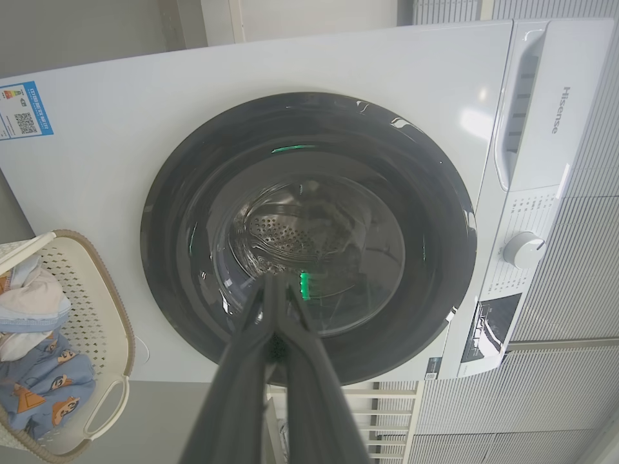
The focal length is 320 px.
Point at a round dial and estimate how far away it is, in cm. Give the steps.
Location: (524, 251)
Edge pixels: (516, 267), (533, 233)
Apparent size = √((533 − 516)² + (267 − 233)²) = 38 px
True size ≈ 5.5 cm
Distance = focal length × true size / apparent size = 320 × 5.5 / 38 = 46.3 cm
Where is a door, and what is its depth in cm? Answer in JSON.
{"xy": [174, 213], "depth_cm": 43.9}
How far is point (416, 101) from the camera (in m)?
0.382
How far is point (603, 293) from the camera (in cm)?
156.3
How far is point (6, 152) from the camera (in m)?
0.440
